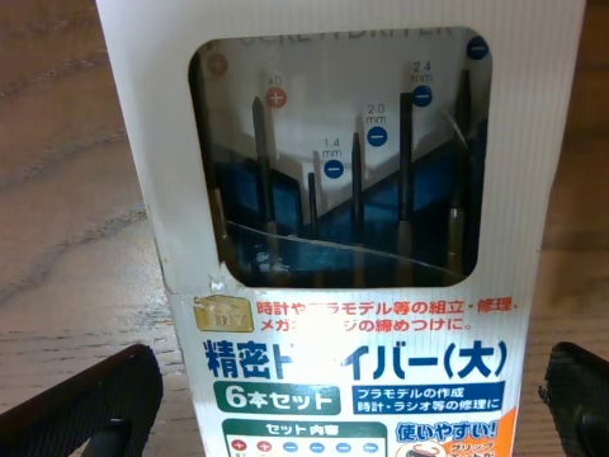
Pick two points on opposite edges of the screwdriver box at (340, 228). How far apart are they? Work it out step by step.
Physical size ≈ 7.2 cm
Edge pixels: (154, 228), (542, 228)
Size in the image = 542 - 154 = 388 px
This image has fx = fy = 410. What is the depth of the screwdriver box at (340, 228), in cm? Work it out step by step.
Depth = focal length · physical size / size in the image = 410 · 7.2 / 388 = 7.6 cm
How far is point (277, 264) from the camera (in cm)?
8.2
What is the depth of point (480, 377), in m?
0.09
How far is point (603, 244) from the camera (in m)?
0.10
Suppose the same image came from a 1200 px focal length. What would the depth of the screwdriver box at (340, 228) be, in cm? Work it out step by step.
Depth = focal length · physical size / size in the image = 1200 · 7.2 / 388 = 22.3 cm
